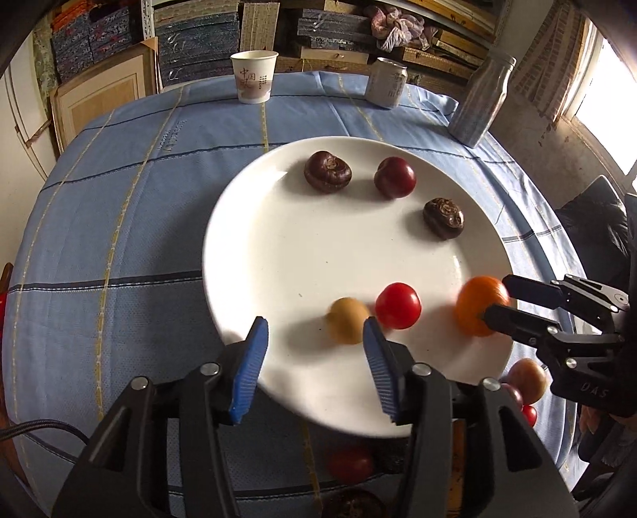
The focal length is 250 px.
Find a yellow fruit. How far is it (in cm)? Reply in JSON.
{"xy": [348, 313], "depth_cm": 13.6}
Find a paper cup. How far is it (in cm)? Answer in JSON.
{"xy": [253, 67], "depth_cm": 26.1}
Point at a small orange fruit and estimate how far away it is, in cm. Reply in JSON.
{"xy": [481, 292], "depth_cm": 14.3}
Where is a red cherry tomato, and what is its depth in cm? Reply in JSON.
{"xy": [399, 308], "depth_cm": 14.3}
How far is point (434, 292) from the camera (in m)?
0.181
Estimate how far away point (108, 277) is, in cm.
15.6
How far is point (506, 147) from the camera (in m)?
1.077
